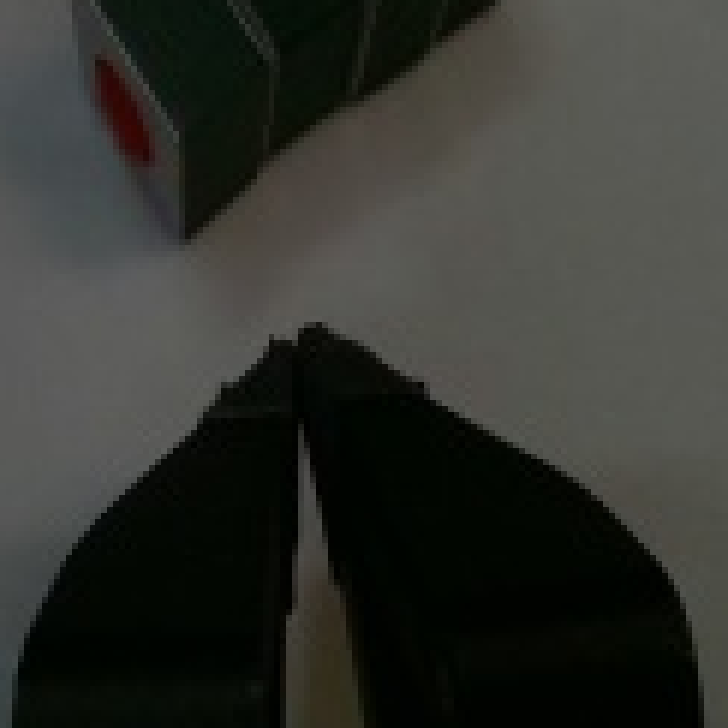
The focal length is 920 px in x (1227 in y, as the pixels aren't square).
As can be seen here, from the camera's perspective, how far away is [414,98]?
0.210 metres

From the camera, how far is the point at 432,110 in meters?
0.210

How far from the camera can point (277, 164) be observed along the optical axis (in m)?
0.200

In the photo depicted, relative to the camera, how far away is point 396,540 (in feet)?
0.291

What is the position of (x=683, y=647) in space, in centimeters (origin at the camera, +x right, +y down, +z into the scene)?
(2.5, 1.6, 7.7)

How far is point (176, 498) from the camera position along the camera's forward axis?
0.307 ft

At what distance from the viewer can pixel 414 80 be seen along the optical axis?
21.1 cm

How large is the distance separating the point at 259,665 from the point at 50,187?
0.459 ft

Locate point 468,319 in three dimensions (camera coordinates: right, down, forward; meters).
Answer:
(0.022, -0.007, 0.197)

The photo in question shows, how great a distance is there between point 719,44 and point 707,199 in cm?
3.4

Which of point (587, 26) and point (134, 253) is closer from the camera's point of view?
point (134, 253)

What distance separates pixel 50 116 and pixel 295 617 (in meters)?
0.097

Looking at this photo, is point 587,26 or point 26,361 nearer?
point 26,361

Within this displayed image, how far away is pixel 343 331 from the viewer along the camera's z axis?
0.192m

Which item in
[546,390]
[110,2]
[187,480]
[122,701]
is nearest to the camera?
[122,701]

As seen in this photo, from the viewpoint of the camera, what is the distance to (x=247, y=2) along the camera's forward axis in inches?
6.81

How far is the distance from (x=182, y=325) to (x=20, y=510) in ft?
0.136

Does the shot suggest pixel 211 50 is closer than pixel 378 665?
No

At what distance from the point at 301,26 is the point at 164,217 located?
0.043m

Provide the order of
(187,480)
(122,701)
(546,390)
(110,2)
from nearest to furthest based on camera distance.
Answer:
(122,701) → (187,480) → (110,2) → (546,390)

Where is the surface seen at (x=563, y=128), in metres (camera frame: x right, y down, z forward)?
(0.046, -0.041, 0.213)

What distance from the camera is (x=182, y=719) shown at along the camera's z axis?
0.071 m

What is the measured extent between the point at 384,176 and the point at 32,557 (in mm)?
94
